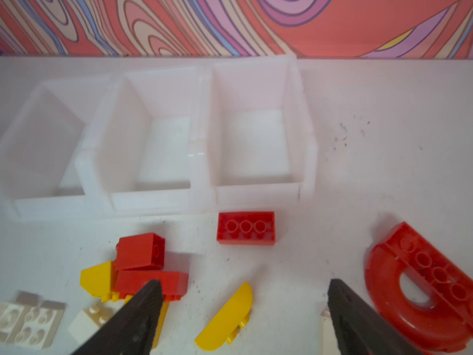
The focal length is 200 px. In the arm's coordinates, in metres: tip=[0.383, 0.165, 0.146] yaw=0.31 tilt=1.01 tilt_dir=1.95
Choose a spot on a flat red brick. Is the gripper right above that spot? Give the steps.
Flat red brick: at (246, 227)
Spot straight below the gripper: (251, 296)
Error right in the picture ≈ -0.004 m
Error up in the picture ≈ 0.063 m
Picture right, in the arm's axes = (cos(yaw), sin(yaw)) = (cos(0.31), sin(0.31)) = (0.952, 0.305)
Picture up, in the arm's axes = (-sin(yaw), cos(yaw)) = (-0.305, 0.952)
Move = error right × picture right + error up × picture up = -0.004 × (0.952, 0.305) + 0.063 × (-0.305, 0.952) = (-0.023, 0.059) m
Target = tip + move = (0.383, 0.165) + (-0.023, 0.059) = (0.360, 0.224) m
Distance to move = √((-0.023)² + 0.059²) = 0.063 m
Lined up (within 0.02 m)? 0.063 ≥ 0.02, so no
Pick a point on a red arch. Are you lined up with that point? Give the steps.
Red arch: at (429, 292)
Spot straight below the gripper: (251, 296)
Error right in the picture ≈ 0.169 m
Error up in the picture ≈ 0.003 m
Picture right, in the arm's axes = (cos(yaw), sin(yaw)) = (cos(0.31), sin(0.31)) = (0.952, 0.305)
Picture up, in the arm's axes = (-sin(yaw), cos(yaw)) = (-0.305, 0.952)
Move = error right × picture right + error up × picture up = 0.169 × (0.952, 0.305) + 0.003 × (-0.305, 0.952) = (0.160, 0.054) m
Target = tip + move = (0.383, 0.165) + (0.160, 0.054) = (0.543, 0.219) m
Distance to move = √(0.160² + 0.054²) = 0.169 m
Lined up (within 0.02 m)? 0.169 ≥ 0.02, so no
